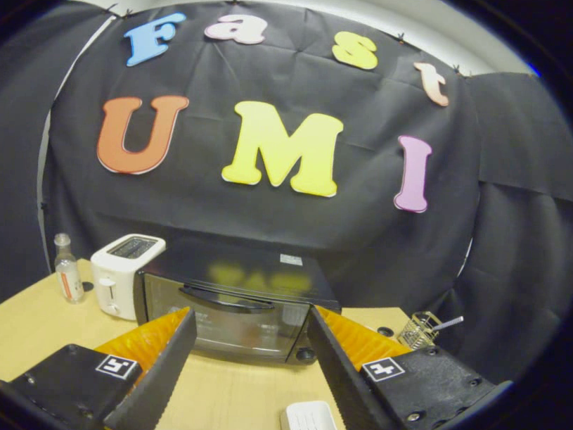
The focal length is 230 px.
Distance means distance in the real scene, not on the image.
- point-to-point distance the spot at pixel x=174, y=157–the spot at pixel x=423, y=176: 85.7 centimetres
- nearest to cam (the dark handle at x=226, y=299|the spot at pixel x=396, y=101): the dark handle at x=226, y=299
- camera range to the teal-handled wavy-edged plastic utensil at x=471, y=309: no teal-handled wavy-edged plastic utensil in this image
